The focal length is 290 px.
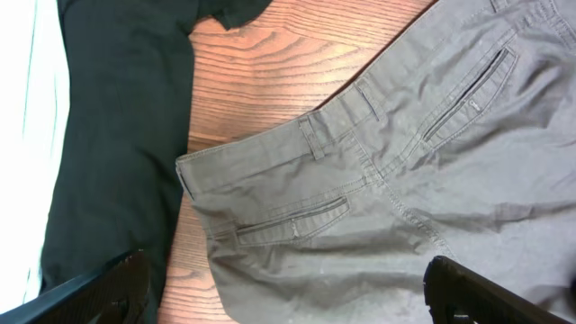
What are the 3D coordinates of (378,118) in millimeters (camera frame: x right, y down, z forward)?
(98, -49, 323)

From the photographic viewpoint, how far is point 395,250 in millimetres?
337

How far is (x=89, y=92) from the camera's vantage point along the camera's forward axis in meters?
0.295

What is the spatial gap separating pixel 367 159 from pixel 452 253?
0.499 feet

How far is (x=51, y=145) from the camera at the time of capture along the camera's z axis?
0.994 ft

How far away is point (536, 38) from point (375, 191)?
9.56 inches

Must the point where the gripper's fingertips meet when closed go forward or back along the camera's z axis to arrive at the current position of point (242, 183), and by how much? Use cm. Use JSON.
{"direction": "forward", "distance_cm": 22.8}

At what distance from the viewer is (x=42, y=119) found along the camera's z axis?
29.8 centimetres

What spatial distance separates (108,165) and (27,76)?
0.114 m

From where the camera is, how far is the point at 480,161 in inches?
13.07

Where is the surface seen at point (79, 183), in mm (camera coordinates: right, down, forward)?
(-225, 22, 311)

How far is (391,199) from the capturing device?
335mm

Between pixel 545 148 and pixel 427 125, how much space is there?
0.144m

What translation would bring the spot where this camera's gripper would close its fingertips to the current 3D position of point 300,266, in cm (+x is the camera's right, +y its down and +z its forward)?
(1.3, 8.5, 23.8)

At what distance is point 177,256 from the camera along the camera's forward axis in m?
0.342

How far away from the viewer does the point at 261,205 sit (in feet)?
1.082

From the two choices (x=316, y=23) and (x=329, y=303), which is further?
(x=329, y=303)

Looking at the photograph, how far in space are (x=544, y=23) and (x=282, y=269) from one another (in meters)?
0.396

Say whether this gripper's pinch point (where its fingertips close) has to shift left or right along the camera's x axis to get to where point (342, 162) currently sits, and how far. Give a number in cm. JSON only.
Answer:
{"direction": "right", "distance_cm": 6.0}

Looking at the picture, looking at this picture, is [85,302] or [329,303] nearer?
[85,302]

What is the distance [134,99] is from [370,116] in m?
0.250

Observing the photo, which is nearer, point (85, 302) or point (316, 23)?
point (85, 302)

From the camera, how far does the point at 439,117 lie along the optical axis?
32.5 centimetres

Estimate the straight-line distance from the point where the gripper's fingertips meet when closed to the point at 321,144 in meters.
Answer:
0.239

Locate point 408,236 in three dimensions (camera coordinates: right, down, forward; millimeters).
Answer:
(138, 86, 339)
